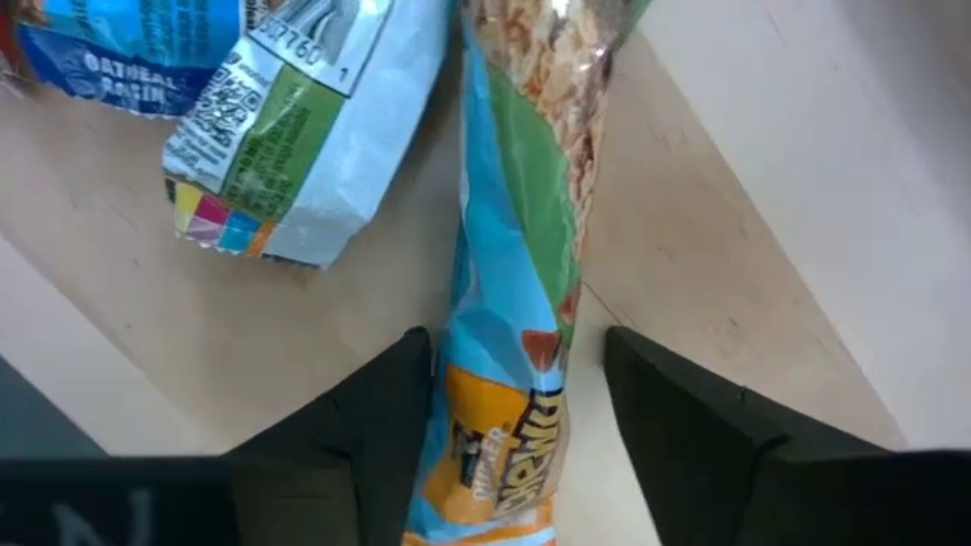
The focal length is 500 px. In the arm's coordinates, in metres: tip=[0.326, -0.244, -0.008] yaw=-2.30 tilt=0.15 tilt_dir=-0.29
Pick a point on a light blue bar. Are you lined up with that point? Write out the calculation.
Light blue bar: pixel (516, 273)
Spot straight below the gripper: (530, 354)
Gap right in the image ≈ -0.003 m
Gap up in the image ≈ 0.024 m
Image right, in the arm's axes = (cos(yaw), sin(yaw)) = (cos(-2.30), sin(-2.30)) = (-0.666, -0.746)
Image up, in the arm's axes = (-sin(yaw), cos(yaw)) = (0.746, -0.666)
Move = gap right · image right + gap up · image up = -0.003 · (-0.666, -0.746) + 0.024 · (0.746, -0.666) = (0.020, -0.014) m
Target = tip + move = (0.326, -0.244) + (0.020, -0.014) = (0.346, -0.258) m
Length of the move = √(0.020² + (-0.014)²) = 0.024 m
Lined up (within 0.02 m)? 0.024 ≥ 0.02, so no
